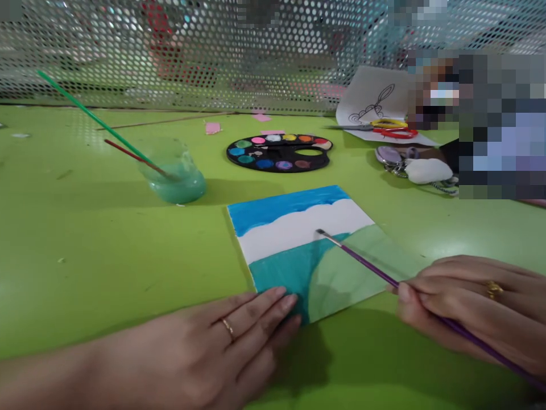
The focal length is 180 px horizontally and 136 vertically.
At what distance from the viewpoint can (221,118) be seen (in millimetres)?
415

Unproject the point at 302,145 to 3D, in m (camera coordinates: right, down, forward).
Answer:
(0.060, -0.159, 0.357)

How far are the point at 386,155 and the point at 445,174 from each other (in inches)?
4.05

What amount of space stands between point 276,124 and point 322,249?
0.385 metres

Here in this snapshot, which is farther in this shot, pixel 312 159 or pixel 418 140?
pixel 418 140

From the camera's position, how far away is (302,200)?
0.256 meters

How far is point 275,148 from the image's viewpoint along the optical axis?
1.127 feet

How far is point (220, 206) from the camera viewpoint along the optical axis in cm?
24.5

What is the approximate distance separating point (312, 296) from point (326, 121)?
0.497 metres

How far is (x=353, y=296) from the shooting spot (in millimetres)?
177

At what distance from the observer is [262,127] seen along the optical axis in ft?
1.313

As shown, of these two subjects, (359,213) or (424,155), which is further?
(424,155)

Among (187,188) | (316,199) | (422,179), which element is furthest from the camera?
(422,179)

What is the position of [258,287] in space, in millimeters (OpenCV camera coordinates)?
(-14, 107, 176)

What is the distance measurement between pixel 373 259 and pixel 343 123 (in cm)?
43.6

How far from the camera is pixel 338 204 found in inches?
10.23

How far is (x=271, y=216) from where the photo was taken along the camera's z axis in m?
0.233

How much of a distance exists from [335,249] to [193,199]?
0.669 ft

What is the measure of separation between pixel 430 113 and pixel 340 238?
488 mm

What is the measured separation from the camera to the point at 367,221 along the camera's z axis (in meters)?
0.245

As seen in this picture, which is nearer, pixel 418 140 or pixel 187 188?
pixel 187 188

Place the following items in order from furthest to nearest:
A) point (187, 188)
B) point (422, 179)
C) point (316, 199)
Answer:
point (422, 179) > point (316, 199) > point (187, 188)

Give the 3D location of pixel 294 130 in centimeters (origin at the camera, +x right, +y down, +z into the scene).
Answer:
(4.9, -22.4, 40.5)
